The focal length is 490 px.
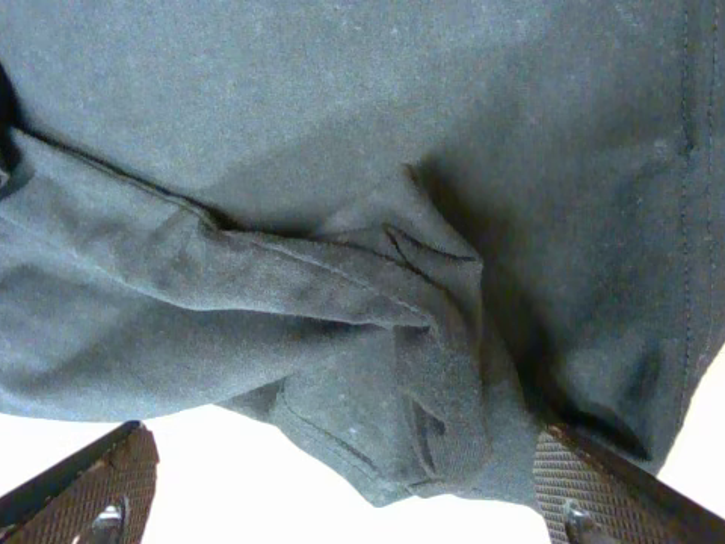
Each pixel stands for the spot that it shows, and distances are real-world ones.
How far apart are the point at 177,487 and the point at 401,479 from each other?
0.159 m

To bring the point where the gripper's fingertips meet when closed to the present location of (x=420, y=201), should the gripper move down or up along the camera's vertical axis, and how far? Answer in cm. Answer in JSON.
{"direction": "up", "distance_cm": 5.7}

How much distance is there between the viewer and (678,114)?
133mm

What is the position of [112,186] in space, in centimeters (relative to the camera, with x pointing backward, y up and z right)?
(-20.1, 3.6, -10.5)

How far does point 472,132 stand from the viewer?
0.497 ft

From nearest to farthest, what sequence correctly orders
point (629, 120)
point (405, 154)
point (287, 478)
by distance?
point (629, 120) < point (405, 154) < point (287, 478)

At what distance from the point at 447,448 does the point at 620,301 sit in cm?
7.2

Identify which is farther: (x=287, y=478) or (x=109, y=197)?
(x=287, y=478)

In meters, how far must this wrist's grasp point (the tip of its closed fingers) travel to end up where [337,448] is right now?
0.105

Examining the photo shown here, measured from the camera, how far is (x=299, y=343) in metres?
0.180

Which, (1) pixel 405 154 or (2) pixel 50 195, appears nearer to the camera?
(1) pixel 405 154

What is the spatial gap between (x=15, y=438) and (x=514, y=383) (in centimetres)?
33.4

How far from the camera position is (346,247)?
0.551 feet

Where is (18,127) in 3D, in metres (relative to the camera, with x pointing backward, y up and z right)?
(-0.212, 0.065, -0.154)

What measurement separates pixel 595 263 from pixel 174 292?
0.150 meters

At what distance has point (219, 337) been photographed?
0.193 metres

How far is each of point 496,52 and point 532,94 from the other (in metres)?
0.016

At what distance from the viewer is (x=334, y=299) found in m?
0.167

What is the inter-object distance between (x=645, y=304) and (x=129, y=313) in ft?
0.653

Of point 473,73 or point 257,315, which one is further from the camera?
point 257,315

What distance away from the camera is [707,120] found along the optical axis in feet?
0.430

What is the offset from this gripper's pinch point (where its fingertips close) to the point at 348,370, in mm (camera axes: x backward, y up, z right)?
(-86, -2, -2)

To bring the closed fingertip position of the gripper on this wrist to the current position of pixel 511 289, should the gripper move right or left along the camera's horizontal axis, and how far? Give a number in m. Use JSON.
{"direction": "right", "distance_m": 0.053}

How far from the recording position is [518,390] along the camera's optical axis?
0.529 ft

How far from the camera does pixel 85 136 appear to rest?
204 millimetres

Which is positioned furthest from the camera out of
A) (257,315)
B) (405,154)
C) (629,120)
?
(257,315)

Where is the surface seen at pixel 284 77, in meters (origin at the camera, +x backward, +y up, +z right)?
(-0.166, 0.067, -0.027)
